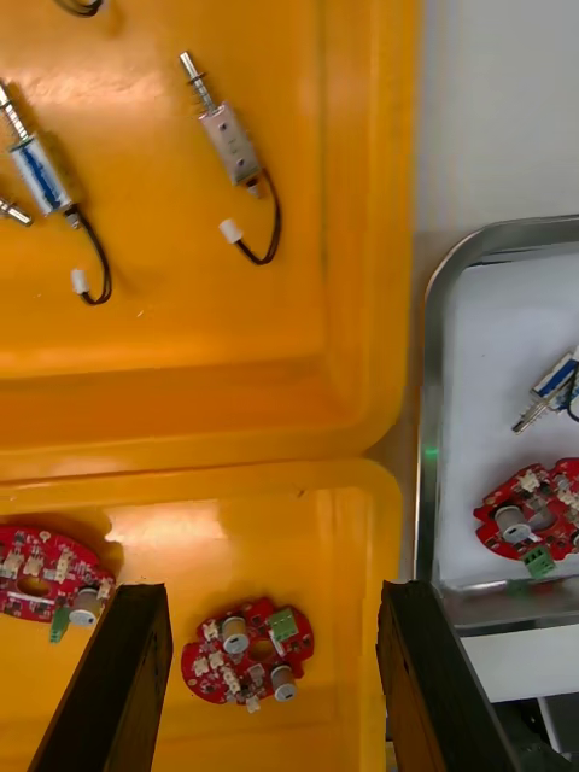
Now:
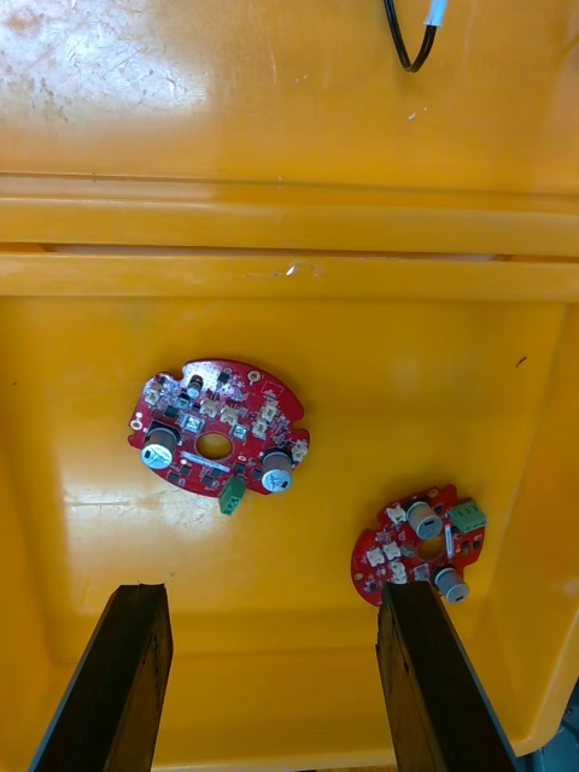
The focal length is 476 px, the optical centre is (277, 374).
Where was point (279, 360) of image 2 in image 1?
[76, 512]
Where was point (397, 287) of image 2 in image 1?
[88, 499]
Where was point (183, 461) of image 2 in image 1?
[12, 599]
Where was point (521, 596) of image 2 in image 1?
[345, 691]
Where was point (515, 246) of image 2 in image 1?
[181, 460]
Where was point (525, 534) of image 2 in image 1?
[341, 636]
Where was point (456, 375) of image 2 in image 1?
[243, 509]
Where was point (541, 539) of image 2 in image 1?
[346, 645]
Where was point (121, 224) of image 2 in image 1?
out of view
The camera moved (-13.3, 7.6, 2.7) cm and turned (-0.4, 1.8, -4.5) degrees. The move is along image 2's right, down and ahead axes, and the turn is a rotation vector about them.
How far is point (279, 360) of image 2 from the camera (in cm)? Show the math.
Match in image 1: (76, 512)
Lens distortion: small
With the camera's turn undone = (76, 512) rotated by (0.4, -1.8, 4.5) degrees = (48, 493)
Disparity in x = 48 - 279 = -231 px
Pixels from centre = 48 - 277 = -229 px
Depth = (focal length × move right - pixels from centre × move ahead) / disparity = (476 × (-13.3) - (-229) × 2.7) / (-231) = (-6330.8 - (-618.3)) / (-231) = -5712.5 / (-231) = 24.7 cm
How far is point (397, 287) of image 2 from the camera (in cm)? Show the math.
Match in image 1: (88, 499)
Lens distortion: small
With the camera's turn undone = (88, 499) rotated by (0.4, -1.8, 4.5) degrees = (62, 481)
Disparity in x = 62 - 397 = -335 px
Pixels from centre = 62 - 277 = -215 px
Depth = (focal length × move right - pixels from centre × move ahead) / disparity = (476 × (-13.3) - (-215) × 2.7) / (-335) = (-6330.8 - (-580.5)) / (-335) = -5750.3 / (-335) = 17.2 cm
